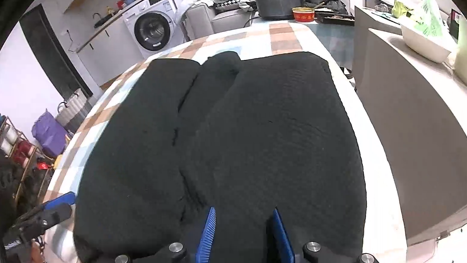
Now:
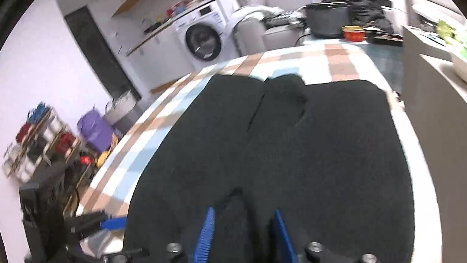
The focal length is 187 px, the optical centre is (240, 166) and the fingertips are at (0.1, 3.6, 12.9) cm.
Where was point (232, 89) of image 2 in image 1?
[169, 71]
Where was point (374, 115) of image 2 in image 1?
[314, 84]
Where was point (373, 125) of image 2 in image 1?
[313, 93]
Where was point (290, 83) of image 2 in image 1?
[225, 59]
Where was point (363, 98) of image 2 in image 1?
[301, 67]
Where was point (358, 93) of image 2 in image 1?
[297, 63]
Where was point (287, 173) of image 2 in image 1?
[224, 151]
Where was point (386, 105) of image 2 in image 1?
[328, 74]
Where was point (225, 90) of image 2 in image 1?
[162, 73]
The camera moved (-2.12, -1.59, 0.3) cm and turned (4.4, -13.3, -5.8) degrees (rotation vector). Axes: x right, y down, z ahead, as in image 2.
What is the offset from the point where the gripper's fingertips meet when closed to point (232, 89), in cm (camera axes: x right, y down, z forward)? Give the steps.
Match in image 1: (169, 71)
Lens distortion: too large to triangulate
Depth ≈ 30.4 cm
Right of the camera ≈ -1.4 cm
Down from the camera ≈ -13.4 cm
Offset = (right, down, depth) − fingertips = (-1.4, -13.4, 30.4) − (0.1, 3.6, 12.9) = (-1.5, -17.0, 17.5) cm
Is that point where the fingertips would close? no
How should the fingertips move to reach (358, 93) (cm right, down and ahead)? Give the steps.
Match in image 1: (297, 63)
Lens distortion: significant, but it mostly cancels in the depth
Without the rotation = (297, 63) rotated by (-4.4, 13.3, 5.8) degrees = (356, 80)
Shift in y = 80 − 93 = -13 px
Pixels from centre = 80 − 166 = -86 px
Depth = (focal length × move down − pixels from centre × move ahead) / shift = (187 × (-1.59) − (-86) × 0.3) / (-13) = (-297.33 − (-25.8)) / (-13) = -271.53 / (-13) = 20.9 cm
Right of the camera ≈ 16.6 cm
Down from the camera ≈ -10.2 cm
Offset = (right, down, depth) − fingertips = (16.6, -10.2, 20.9) − (0.1, 3.6, 12.9) = (16.5, -13.8, 8.0) cm
Is that point where the fingertips would close? no
